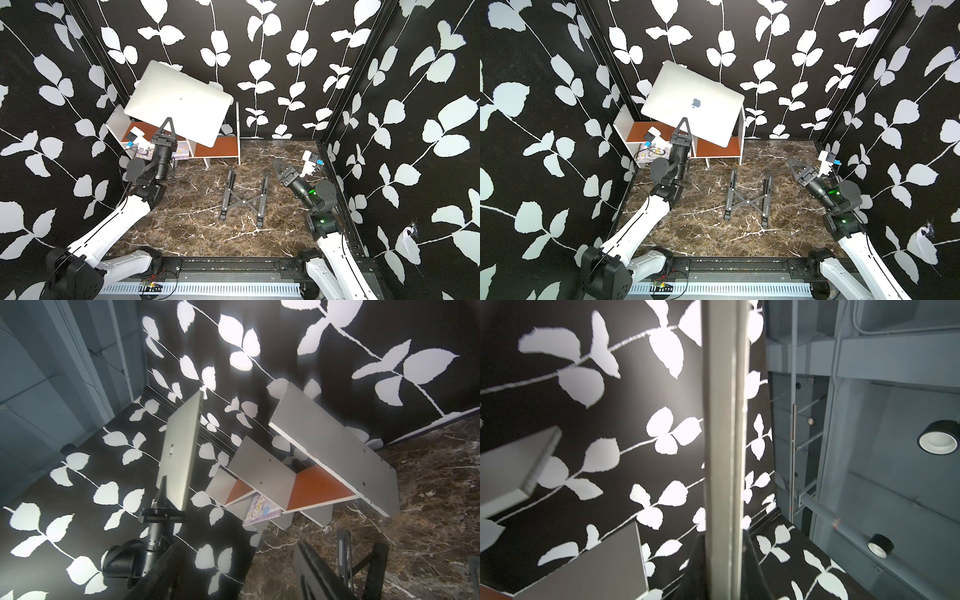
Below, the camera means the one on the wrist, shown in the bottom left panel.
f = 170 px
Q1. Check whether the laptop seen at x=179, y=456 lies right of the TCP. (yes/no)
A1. no

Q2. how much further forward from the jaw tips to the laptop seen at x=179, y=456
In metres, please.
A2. 0.239 m

